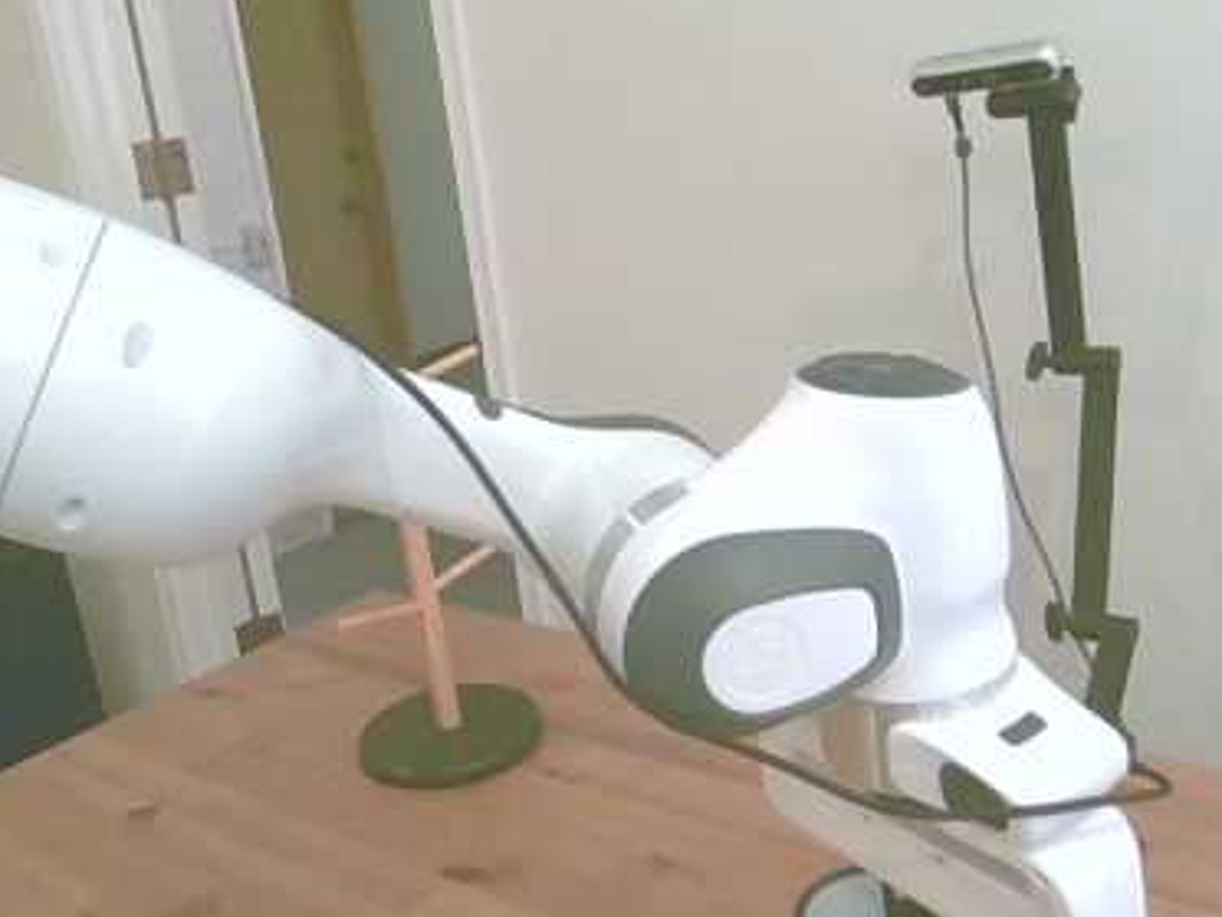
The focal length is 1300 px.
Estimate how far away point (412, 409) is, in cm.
53.3
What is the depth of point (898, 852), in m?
0.586
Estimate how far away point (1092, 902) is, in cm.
49.4
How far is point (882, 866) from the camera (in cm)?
60.0
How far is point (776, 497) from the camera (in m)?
0.483
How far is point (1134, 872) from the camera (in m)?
0.506
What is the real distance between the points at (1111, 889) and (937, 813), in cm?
7.6
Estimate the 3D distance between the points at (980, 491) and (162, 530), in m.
0.299
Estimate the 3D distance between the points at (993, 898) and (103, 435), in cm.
39.8
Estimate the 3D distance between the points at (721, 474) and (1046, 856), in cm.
19.0
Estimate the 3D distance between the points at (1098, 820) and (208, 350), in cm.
37.7
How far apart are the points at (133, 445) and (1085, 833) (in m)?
0.379
